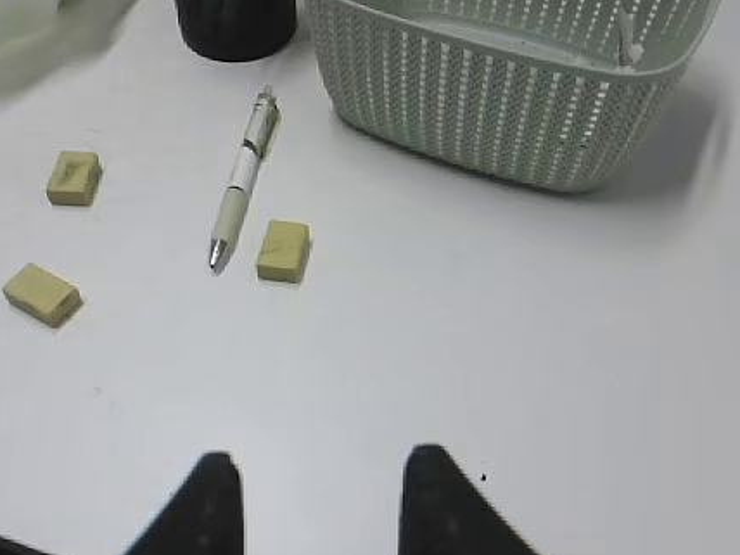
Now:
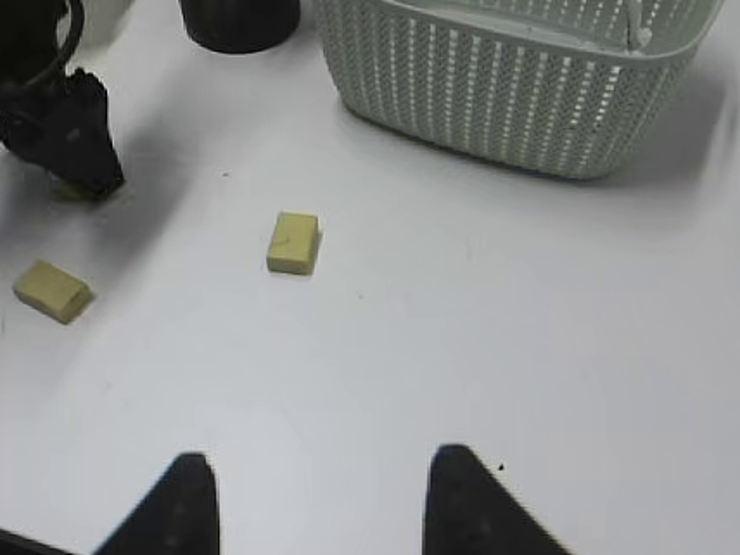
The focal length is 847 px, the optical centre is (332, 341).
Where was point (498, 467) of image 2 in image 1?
[480, 477]
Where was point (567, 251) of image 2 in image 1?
[556, 264]
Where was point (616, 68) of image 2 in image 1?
[605, 84]
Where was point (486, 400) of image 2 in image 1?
[471, 410]
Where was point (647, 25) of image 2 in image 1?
[639, 41]
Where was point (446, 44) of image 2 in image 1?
[438, 57]
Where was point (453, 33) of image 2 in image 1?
[445, 47]
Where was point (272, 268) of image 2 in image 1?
[262, 276]
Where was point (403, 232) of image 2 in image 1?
[393, 242]
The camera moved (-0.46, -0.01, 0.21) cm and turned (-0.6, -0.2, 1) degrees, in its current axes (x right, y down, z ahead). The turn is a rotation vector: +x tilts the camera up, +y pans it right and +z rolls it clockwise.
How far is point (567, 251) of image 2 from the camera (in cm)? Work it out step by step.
Same point in image 1: (556, 264)
Lens distortion: small
With the camera's turn undone = (556, 264) rotated by (0.6, 0.2, -1) degrees = (558, 251)
Parallax in x = 558 - 567 = -9 px, too small to triangulate
Estimated depth: about 42.5 cm
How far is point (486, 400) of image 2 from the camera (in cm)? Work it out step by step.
Same point in image 1: (471, 410)
Lens distortion: small
With the camera's turn undone = (471, 410) rotated by (0.6, 0.2, -1) degrees = (475, 399)
Parallax in x = 475 - 486 = -11 px
Pixels from centre = 475 - 332 = 143 px
Depth = (focal length * move right - pixels from centre * move ahead) / parallax = (847 * (-0.46) - 143 * 0.21) / (-11) = (-389.62 - 30.03) / (-11) = -419.65 / (-11) = 38.1 cm
